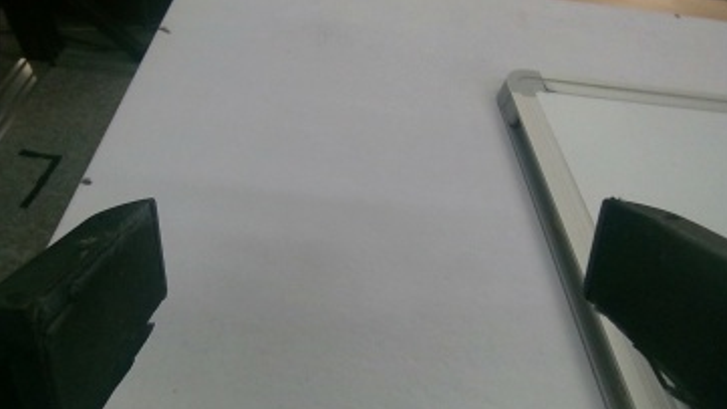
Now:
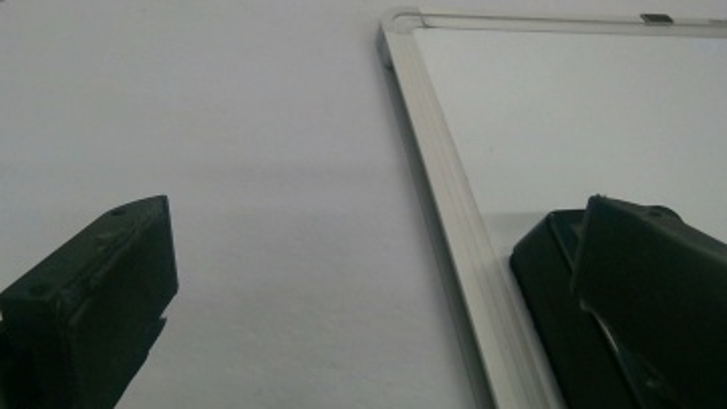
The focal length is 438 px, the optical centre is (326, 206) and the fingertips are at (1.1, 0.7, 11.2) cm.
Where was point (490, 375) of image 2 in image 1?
[636, 408]
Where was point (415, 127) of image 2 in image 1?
[548, 183]
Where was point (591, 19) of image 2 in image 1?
[699, 95]
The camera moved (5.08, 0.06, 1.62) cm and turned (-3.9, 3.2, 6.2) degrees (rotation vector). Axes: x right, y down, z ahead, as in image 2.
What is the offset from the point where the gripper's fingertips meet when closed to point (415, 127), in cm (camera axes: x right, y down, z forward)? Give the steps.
Same point in image 1: (548, 183)
Lens distortion: small
With the camera's turn undone = (548, 183) rotated by (3.9, -3.2, -6.2) degrees = (514, 132)
Disparity in x = 514 - 415 = 99 px
Pixels from centre = 514 - 326 = 188 px
Depth = (focal length * move right - pixels from centre * move ahead) / disparity = (438 * 5.08 - 188 * 1.62) / 99 = (2225.04 - 304.56) / 99 = 1920.48 / 99 = 19.4 cm
Right of the camera = (x - centre x) * depth / focal length = (415 - 326) * 19.4 / 438 = 3.9 cm
Down from the camera = (y - centre y) * depth / focal length = (127 - 206) * 19.4 / 438 = -3.5 cm
Offset = (right, down, depth) - fingertips = (3.9, -3.5, 19.4) - (1.1, 0.7, 11.2) = (2.8, -4.2, 8.2) cm
Between the fingers? no
